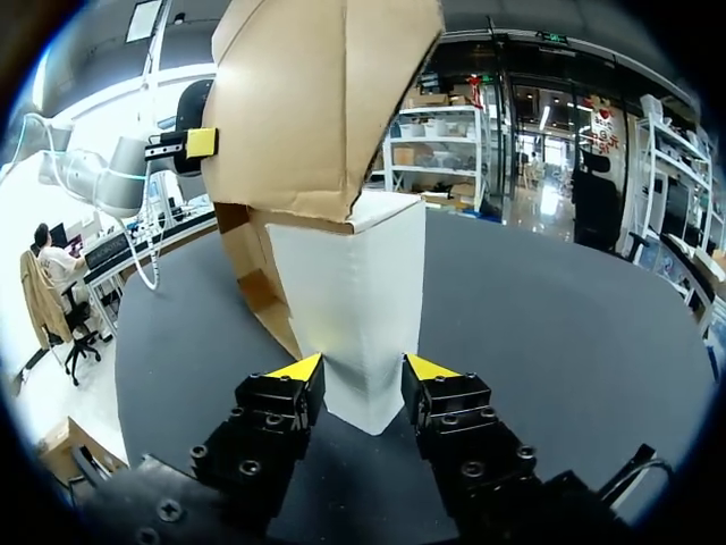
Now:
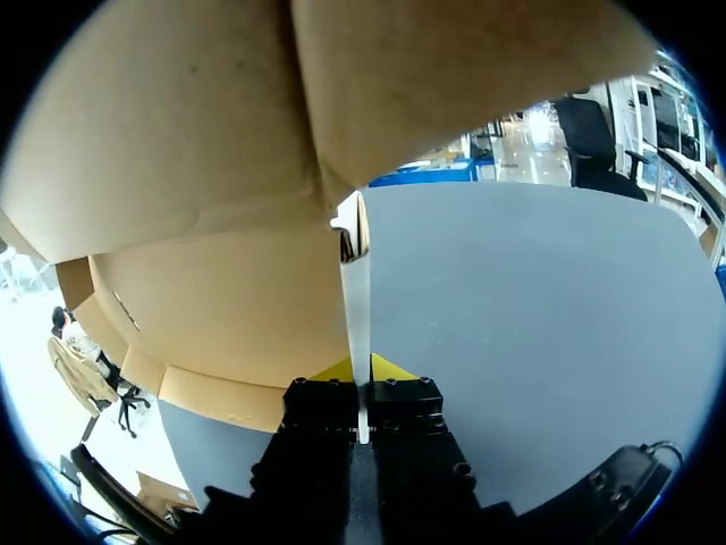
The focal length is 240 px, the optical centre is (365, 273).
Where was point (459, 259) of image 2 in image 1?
[478, 279]
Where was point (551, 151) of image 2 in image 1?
[555, 225]
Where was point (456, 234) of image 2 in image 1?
[475, 259]
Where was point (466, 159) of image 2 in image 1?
[475, 212]
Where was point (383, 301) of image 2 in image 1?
hidden
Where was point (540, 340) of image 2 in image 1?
[552, 354]
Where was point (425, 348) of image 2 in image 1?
[447, 344]
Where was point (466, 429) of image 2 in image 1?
hidden
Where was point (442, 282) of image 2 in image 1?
[462, 293]
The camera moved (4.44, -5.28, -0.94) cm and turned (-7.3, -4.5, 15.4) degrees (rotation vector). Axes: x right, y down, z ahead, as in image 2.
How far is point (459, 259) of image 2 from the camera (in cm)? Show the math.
Match in image 1: (478, 279)
Lens distortion: too large to triangulate
Depth by eye ≈ 28.1 cm
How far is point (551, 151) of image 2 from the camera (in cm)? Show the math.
Match in image 1: (555, 225)
Lens distortion: too large to triangulate
Depth by eye ≈ 236.7 cm
